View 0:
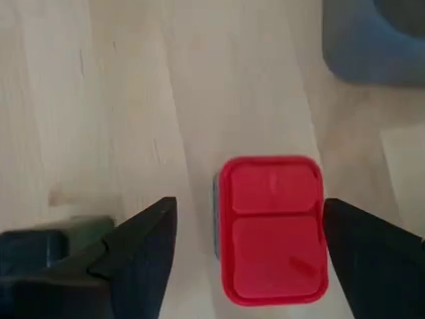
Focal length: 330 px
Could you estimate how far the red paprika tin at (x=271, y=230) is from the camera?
Around 142 mm.
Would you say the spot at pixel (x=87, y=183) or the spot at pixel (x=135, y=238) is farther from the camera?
My answer is the spot at pixel (x=87, y=183).
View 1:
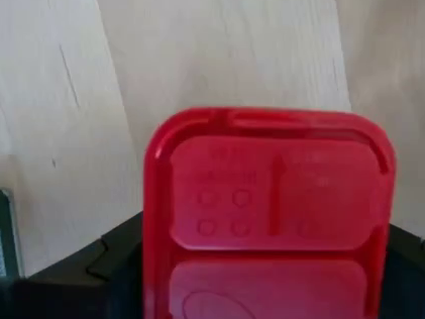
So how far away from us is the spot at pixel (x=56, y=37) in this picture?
It's roughly 127 mm from the lens.
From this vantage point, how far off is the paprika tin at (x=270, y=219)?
I'd say 58 mm.
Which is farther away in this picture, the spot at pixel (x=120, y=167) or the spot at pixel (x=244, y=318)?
Looks like the spot at pixel (x=120, y=167).
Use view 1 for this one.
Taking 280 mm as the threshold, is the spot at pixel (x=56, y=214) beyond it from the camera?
no
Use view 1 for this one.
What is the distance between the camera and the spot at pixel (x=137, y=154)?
I'd say 136 mm.
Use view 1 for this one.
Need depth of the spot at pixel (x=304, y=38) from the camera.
About 131 mm.
